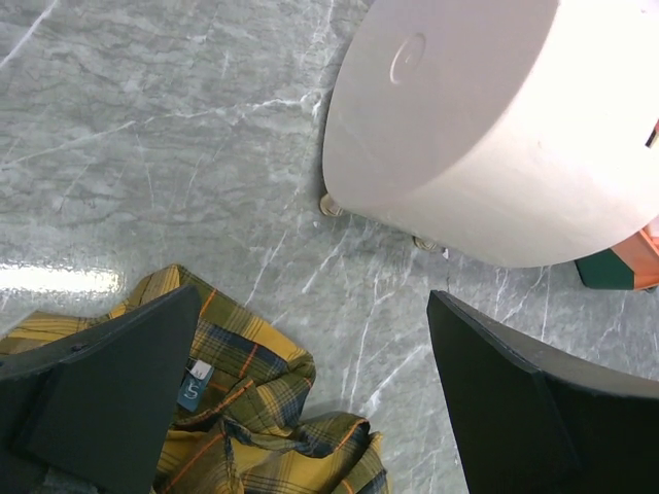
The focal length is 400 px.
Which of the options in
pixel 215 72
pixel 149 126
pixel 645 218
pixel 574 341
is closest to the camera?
pixel 645 218

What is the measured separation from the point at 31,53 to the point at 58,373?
12.05 inches

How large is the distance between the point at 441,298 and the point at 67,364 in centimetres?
10.7

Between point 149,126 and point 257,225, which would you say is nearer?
point 149,126

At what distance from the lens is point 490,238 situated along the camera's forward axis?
30.2 centimetres

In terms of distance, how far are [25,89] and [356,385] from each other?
1.168ft

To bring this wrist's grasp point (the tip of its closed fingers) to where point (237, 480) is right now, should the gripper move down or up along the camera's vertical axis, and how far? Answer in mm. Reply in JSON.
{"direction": "down", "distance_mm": 103}

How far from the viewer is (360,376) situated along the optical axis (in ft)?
1.28

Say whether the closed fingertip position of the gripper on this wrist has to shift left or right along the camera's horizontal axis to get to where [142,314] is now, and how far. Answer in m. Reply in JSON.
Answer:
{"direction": "left", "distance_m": 0.046}

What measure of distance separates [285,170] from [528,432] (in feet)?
1.08

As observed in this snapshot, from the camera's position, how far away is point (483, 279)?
506 mm

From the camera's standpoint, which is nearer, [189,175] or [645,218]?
[645,218]

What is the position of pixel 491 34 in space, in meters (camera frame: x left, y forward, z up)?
(-0.089, 0.217, 0.117)

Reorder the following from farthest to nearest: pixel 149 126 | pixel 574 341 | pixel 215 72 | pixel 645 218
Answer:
pixel 574 341
pixel 215 72
pixel 149 126
pixel 645 218

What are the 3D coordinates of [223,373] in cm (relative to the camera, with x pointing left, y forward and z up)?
(7.5, 29.1, -8.9)

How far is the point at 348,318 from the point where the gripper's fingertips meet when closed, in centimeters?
24.9

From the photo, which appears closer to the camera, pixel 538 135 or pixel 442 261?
pixel 538 135

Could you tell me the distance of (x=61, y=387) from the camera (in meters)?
0.07

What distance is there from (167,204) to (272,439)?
7.54 inches

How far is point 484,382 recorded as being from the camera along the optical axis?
0.10m

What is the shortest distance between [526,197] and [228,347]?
229mm

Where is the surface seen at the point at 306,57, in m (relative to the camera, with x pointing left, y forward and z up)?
(0.022, 0.406, 0.195)

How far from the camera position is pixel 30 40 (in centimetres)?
28.1

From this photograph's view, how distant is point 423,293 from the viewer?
17.67 inches

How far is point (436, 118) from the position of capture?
0.24 m

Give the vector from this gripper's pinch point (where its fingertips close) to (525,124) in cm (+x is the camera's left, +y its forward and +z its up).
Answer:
(-10.7, 5.4, 8.2)

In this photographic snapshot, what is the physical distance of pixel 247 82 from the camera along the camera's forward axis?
0.37m
